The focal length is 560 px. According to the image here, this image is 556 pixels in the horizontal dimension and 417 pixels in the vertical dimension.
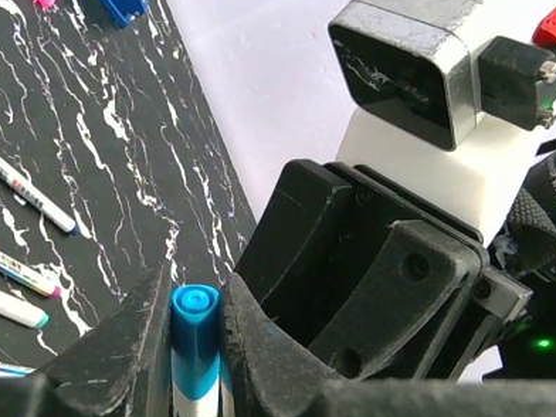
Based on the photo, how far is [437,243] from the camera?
0.154 m

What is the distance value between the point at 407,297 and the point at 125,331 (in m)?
0.084

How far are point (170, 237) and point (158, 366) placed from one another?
467mm

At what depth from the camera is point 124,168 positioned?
50.9 centimetres

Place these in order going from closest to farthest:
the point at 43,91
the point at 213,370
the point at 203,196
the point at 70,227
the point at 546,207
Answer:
the point at 213,370
the point at 546,207
the point at 70,227
the point at 43,91
the point at 203,196

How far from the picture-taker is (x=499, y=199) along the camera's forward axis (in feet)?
0.563

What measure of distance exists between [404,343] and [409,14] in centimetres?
8.9

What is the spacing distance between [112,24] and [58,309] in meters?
0.327

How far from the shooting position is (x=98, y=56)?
20.61 inches

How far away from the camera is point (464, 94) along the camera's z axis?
159mm

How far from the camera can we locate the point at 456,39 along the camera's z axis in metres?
0.149

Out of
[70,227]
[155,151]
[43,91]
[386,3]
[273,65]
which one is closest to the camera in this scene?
[386,3]

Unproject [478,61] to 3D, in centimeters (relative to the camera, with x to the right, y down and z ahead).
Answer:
(5.2, -3.9, 15.5)

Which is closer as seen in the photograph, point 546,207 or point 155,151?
point 546,207

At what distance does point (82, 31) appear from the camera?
511 millimetres

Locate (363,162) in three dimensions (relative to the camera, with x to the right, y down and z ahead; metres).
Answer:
(0.029, -0.016, 0.197)

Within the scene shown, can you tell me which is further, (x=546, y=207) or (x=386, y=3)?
(x=546, y=207)

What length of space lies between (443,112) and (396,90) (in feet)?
0.054

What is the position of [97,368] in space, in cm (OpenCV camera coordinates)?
(-2.7, 2.4, 8.0)

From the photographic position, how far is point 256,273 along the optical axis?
7.13 inches

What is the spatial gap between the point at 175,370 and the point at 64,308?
0.281 meters

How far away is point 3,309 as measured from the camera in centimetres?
32.5

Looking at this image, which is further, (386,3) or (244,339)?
(386,3)
